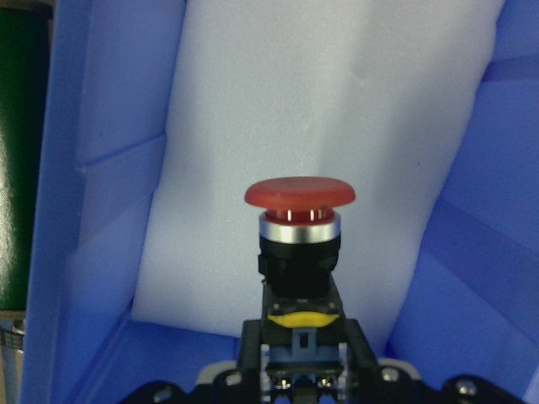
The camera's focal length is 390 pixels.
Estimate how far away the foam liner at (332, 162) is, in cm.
23.7
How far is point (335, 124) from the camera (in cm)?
23.3
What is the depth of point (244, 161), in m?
0.236
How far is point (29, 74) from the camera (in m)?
0.183
